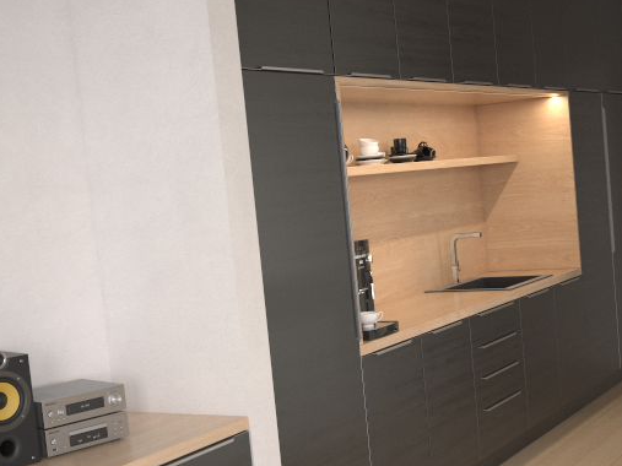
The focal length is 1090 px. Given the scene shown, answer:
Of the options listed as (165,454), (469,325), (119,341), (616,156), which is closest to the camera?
(165,454)

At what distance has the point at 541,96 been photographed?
6.29m

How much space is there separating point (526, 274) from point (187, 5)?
337 centimetres

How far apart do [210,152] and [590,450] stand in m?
2.94

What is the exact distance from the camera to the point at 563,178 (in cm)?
641

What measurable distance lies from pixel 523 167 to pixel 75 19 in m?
3.43

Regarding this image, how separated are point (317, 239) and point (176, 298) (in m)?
0.60

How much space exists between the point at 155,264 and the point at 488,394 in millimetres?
2123

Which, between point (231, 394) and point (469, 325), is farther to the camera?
point (469, 325)

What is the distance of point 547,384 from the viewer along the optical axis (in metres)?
5.87

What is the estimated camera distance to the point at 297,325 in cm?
388

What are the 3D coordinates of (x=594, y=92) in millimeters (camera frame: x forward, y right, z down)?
(6764, 1772, -878)

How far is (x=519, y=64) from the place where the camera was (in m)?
5.75

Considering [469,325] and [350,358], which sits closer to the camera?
[350,358]

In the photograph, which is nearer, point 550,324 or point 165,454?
point 165,454

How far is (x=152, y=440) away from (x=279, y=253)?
808 mm

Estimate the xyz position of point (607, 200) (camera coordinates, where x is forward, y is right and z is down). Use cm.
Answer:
(689, 190, -21)

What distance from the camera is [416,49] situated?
476cm

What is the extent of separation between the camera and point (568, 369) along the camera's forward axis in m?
6.15

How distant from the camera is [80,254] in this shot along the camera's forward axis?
3842mm

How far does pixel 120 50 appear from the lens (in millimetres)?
3759

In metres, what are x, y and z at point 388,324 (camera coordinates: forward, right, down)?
(4.50, 0.32, 0.38)

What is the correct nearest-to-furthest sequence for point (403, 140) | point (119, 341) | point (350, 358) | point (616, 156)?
point (119, 341), point (350, 358), point (403, 140), point (616, 156)
